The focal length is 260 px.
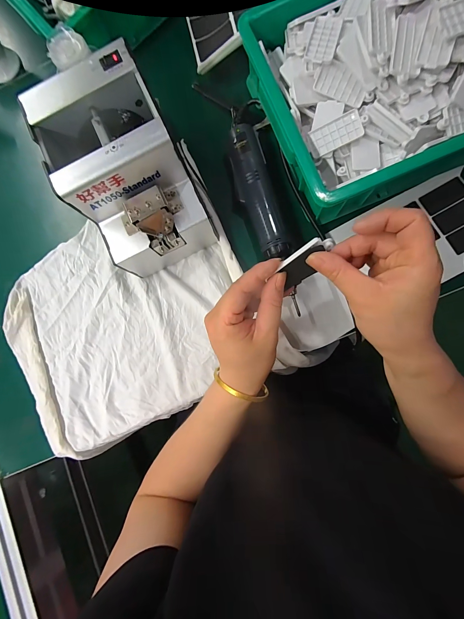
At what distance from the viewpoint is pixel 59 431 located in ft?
1.205

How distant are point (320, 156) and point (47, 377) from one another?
46.7cm

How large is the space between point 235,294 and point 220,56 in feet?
1.215

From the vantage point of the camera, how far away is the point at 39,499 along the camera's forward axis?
41.7 centimetres

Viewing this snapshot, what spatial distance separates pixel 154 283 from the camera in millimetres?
383

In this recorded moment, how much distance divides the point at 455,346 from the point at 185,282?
1146 millimetres

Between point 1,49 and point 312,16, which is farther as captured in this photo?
point 1,49

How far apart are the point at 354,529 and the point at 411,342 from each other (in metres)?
0.145

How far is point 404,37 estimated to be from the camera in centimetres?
27.8

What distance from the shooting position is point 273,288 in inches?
9.43

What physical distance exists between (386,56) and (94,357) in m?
0.504

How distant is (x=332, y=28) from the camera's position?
0.981 feet

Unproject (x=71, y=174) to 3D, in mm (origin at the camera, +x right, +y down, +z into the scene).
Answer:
(-154, -129, 251)

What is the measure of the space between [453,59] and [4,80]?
664 millimetres

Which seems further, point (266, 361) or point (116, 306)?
point (116, 306)

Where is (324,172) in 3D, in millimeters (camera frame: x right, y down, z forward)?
(118, -175, 334)

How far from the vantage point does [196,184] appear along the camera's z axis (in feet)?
1.235

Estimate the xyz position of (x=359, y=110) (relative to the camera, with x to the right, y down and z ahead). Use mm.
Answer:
(151, -237, 312)

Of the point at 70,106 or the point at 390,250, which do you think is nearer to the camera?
the point at 390,250

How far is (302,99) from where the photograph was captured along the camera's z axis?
315 mm

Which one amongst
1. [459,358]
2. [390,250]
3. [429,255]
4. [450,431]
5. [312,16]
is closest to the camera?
[429,255]

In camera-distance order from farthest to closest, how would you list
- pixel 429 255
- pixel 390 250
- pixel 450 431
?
pixel 450 431 > pixel 390 250 > pixel 429 255

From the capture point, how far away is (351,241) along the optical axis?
23.1 cm
